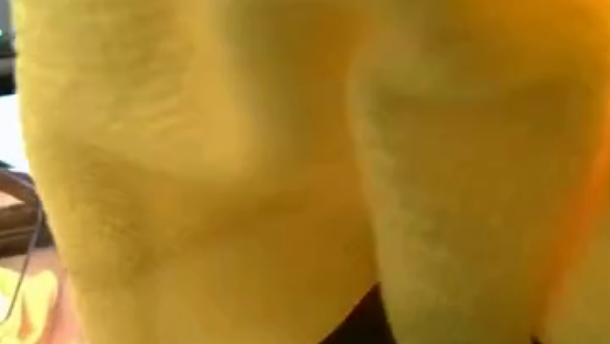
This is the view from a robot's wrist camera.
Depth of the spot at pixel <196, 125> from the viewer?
0.082m
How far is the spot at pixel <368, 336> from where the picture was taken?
0.065m
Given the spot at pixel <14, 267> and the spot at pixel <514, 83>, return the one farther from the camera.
the spot at pixel <14, 267>
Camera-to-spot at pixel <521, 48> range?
0.060m
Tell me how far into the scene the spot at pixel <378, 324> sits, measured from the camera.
0.069m
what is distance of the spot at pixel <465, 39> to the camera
0.060m
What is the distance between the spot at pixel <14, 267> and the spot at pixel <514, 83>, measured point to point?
0.646m
